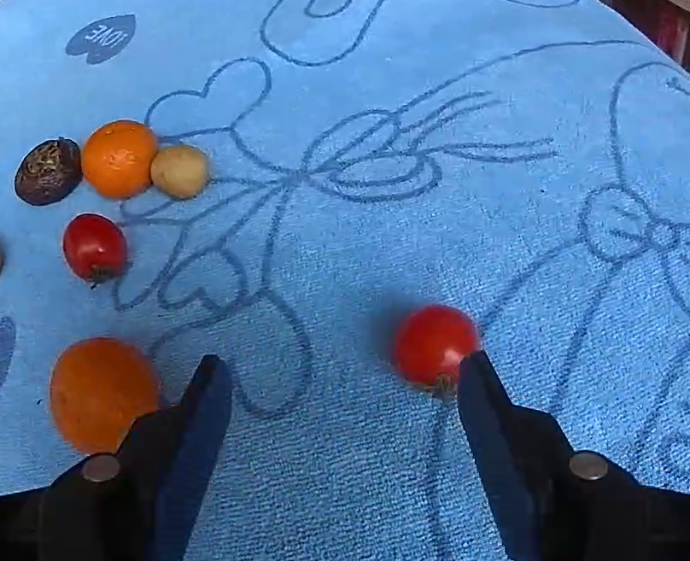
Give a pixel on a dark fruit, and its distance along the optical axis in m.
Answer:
[49, 172], 0.234 m

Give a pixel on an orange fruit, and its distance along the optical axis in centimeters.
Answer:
[100,394], 14.3 centimeters

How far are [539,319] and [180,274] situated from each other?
13.7 cm

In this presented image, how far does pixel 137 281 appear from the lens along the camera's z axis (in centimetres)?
20.5

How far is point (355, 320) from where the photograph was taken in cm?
18.3

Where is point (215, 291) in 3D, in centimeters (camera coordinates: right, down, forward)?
(-4.9, 0.5, 19.6)

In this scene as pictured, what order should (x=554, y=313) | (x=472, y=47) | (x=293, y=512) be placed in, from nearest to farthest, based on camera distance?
(x=293, y=512) < (x=554, y=313) < (x=472, y=47)

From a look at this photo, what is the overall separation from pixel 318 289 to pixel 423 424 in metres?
0.06

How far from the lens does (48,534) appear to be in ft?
0.20

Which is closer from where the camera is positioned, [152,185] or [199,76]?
[152,185]

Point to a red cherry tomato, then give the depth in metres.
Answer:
[433,347], 0.151 metres

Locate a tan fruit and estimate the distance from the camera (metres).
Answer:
(179,172), 0.219 metres

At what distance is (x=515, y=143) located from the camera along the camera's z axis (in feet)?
0.74

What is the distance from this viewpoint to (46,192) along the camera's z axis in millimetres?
236

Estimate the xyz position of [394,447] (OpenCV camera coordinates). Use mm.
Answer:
(15, 51, 154)

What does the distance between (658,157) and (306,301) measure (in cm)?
17.3

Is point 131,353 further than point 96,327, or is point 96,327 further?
point 96,327

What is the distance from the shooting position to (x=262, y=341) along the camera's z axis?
0.18 metres

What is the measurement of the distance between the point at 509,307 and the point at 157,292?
133 millimetres

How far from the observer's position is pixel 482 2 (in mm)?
312

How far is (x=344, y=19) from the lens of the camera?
0.991 feet
